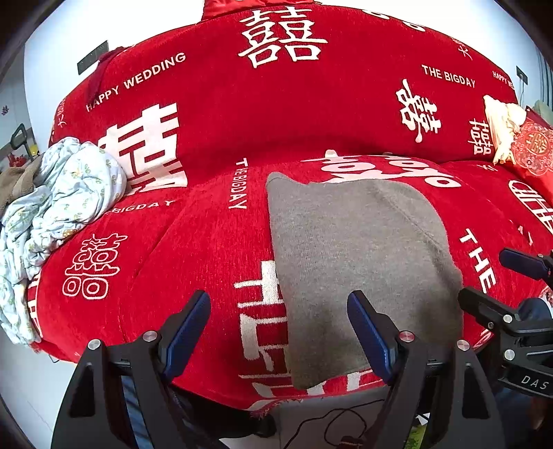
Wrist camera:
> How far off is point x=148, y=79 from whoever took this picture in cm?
45.5 cm, roughly.
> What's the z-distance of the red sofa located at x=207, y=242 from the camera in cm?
The depth is 30.4 cm.
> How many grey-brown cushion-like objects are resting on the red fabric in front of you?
There is one.
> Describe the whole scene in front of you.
A large piece of red fabric printed with white characters and the word BIRIGDAY fills most of the view, with a grey-brown cushion-like object resting on it. A pale patterned cloth is bunched up on the left, and a black mechanical part reaches in from the right. Black gripper fingers are visible along the bottom, with a dark cable between them.
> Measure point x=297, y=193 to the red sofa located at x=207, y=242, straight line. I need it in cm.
roughly 14.8 cm
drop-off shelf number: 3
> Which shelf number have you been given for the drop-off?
The drop-off shelf is number 3.
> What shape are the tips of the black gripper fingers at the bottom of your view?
Rounded
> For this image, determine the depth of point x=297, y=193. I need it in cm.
Looks like 27.2 cm.
